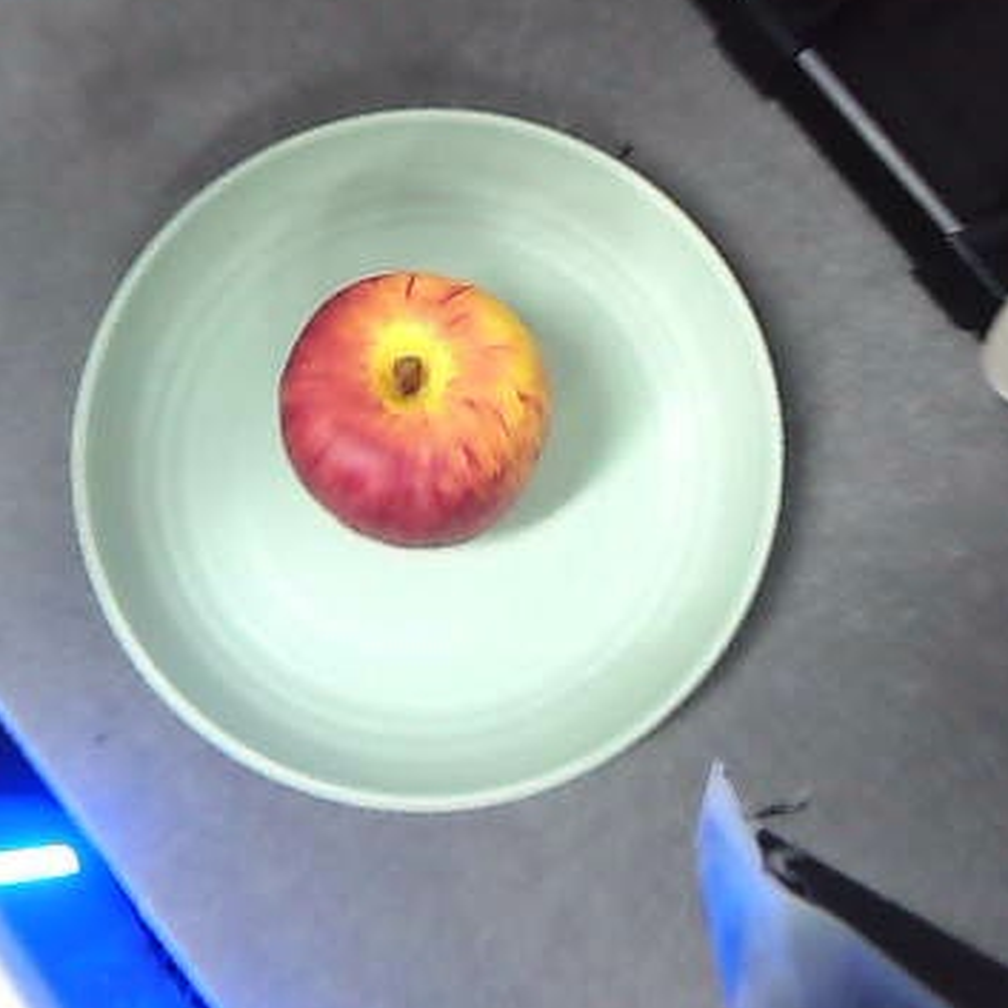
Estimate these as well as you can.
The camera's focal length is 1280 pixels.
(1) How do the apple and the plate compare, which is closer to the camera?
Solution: the apple
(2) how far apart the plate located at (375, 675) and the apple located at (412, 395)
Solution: 9.8 cm
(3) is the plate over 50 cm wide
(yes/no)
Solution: no
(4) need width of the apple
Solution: 6.8 cm
